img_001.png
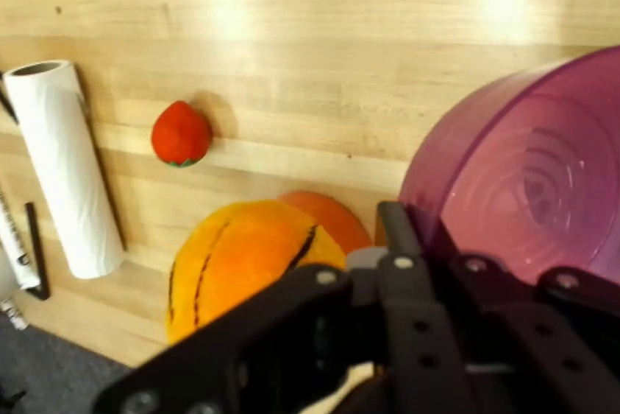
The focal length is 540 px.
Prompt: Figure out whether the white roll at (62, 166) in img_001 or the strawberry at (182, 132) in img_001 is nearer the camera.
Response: strawberry

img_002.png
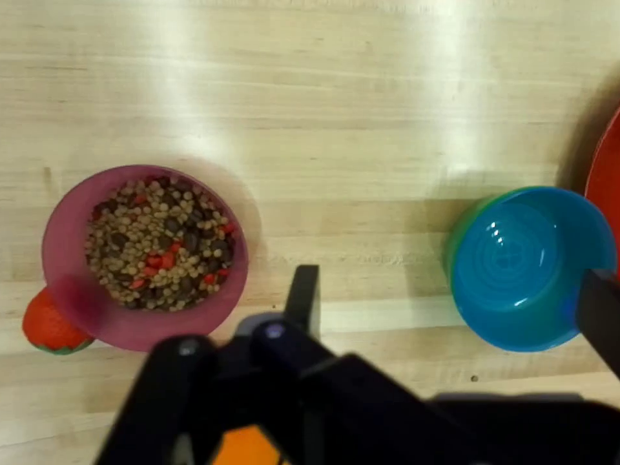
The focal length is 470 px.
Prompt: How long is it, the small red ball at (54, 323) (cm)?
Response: 4.1

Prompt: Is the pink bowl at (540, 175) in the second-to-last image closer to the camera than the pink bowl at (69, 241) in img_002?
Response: Yes

